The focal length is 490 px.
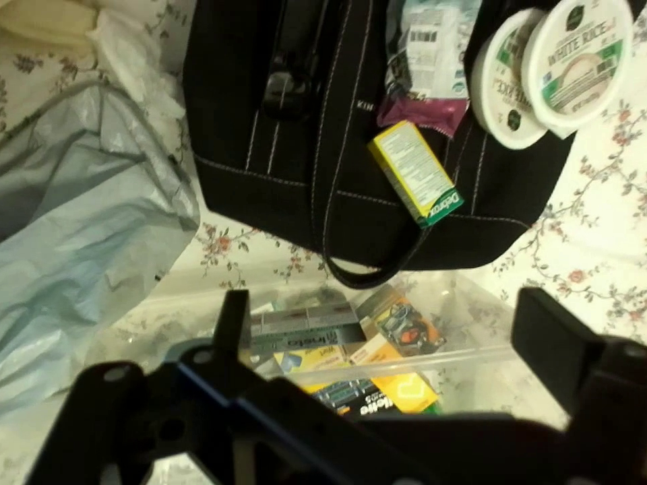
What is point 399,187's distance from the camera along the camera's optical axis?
50.8 cm

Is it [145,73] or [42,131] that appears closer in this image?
[145,73]

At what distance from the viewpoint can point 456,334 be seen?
69.3 cm

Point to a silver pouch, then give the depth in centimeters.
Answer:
[437, 50], 46.3 centimeters

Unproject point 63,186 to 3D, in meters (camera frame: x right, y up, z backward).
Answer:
(-0.260, 0.056, -0.478)

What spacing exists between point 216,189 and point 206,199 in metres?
0.01

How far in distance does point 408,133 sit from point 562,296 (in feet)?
1.17

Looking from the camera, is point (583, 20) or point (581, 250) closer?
point (583, 20)

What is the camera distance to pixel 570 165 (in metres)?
0.63

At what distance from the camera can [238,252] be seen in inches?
24.70

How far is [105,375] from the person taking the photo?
102 millimetres

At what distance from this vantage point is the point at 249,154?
1.603ft

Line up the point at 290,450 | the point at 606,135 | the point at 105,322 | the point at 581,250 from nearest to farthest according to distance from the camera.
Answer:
1. the point at 290,450
2. the point at 105,322
3. the point at 606,135
4. the point at 581,250

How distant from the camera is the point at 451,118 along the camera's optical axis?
49.9cm

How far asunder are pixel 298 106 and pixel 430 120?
0.13 meters

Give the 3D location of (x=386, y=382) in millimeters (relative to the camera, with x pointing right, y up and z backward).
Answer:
(80, -180, -641)

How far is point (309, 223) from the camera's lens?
1.692 feet

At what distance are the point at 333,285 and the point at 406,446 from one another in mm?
569

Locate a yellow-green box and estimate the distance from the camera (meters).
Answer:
(414,176), 0.499 meters
